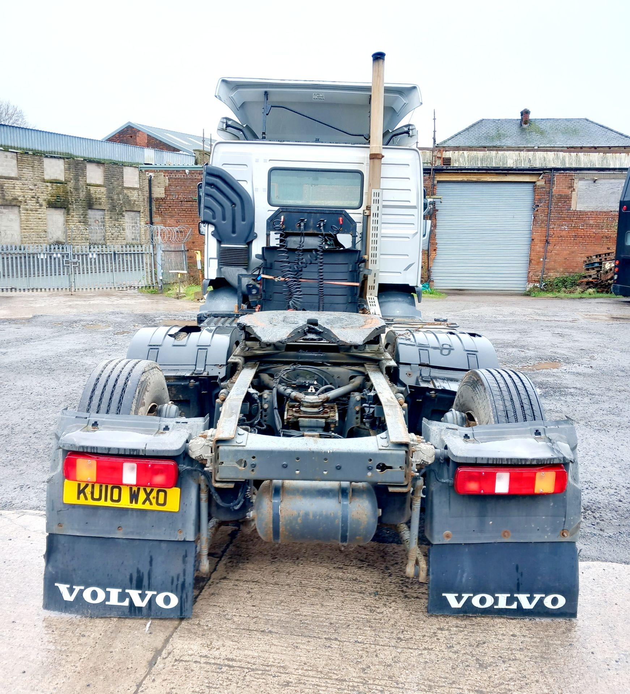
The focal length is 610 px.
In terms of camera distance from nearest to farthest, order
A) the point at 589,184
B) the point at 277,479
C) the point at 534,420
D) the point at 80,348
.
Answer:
the point at 277,479 → the point at 534,420 → the point at 80,348 → the point at 589,184

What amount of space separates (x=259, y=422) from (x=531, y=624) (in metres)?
1.66

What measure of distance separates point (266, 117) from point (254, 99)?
224 mm

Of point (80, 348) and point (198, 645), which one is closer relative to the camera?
point (198, 645)

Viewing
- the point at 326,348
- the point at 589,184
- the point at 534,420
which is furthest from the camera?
the point at 589,184

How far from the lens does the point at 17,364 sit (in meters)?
8.40

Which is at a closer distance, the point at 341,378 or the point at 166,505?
the point at 166,505

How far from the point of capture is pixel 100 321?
12609 mm

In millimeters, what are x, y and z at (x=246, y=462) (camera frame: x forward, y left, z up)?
(2490, 280, -470)

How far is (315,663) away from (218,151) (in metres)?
4.64

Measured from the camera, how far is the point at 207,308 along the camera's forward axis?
238 inches

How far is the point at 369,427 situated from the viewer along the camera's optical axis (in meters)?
3.33

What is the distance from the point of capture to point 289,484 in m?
2.64

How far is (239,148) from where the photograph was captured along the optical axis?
5.84 m

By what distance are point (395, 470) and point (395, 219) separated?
3848 millimetres

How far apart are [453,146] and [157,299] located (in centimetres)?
1839

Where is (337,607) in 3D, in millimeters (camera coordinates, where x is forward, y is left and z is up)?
(2984, -112, -1267)

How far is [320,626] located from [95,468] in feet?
4.12

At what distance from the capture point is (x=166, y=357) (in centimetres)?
407

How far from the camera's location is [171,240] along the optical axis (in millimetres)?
22016

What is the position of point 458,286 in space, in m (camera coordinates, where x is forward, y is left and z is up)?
(21.39, -5.02, 2.11)

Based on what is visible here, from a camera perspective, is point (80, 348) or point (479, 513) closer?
point (479, 513)

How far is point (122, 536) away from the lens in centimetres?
270
